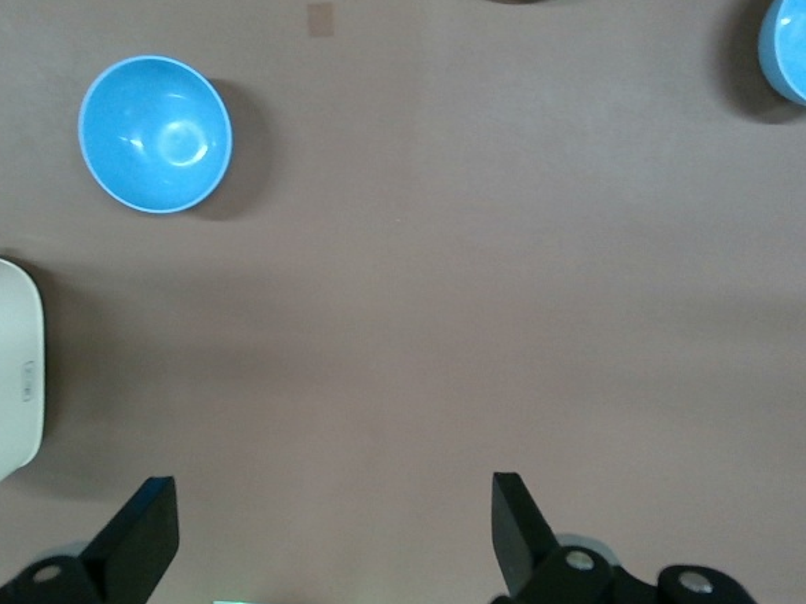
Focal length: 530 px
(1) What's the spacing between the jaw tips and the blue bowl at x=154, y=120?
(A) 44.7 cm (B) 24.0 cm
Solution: (A) 44.7 cm
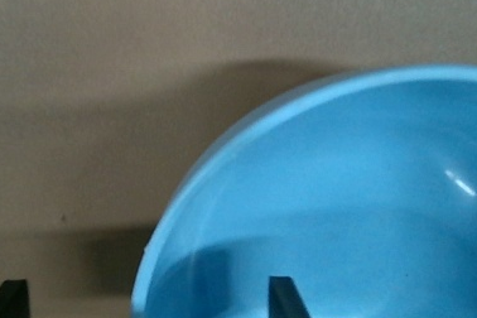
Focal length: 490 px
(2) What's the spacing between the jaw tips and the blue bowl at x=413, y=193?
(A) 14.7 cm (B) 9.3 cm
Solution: (B) 9.3 cm
